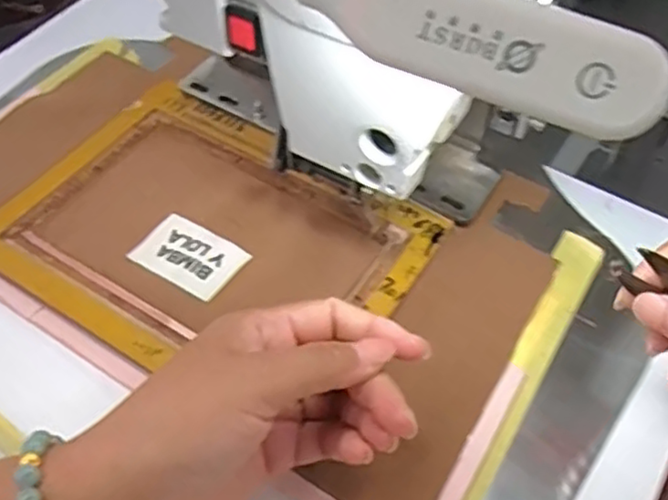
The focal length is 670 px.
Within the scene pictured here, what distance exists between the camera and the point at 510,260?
0.384 metres

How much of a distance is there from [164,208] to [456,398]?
20.0 cm

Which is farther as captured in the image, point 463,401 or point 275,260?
point 275,260

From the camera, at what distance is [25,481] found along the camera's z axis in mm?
215

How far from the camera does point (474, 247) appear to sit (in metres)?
0.387

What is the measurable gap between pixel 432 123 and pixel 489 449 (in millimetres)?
155

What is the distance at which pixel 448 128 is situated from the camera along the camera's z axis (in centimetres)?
31.8

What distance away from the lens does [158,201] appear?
1.318ft

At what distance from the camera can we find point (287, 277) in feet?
1.225

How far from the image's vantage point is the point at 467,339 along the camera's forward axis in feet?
1.155

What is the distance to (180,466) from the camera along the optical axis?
222 mm

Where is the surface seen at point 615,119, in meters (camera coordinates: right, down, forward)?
(0.079, -0.037, 0.190)

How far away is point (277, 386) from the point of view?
0.781 feet

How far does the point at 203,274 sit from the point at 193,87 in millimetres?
146

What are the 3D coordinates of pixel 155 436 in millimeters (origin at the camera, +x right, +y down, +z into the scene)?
(-59, 62, 222)

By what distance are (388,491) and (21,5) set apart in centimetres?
49.8

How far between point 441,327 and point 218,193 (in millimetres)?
157

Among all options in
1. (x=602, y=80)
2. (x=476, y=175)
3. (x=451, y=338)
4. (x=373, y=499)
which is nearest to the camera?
(x=602, y=80)

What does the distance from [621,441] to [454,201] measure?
0.155 metres

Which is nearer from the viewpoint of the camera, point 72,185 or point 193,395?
point 193,395

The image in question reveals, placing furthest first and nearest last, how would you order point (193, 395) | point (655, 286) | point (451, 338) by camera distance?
point (451, 338) → point (655, 286) → point (193, 395)

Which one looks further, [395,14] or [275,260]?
[275,260]

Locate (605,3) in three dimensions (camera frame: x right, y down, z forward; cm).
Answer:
(22.6, -20.5, 56.0)
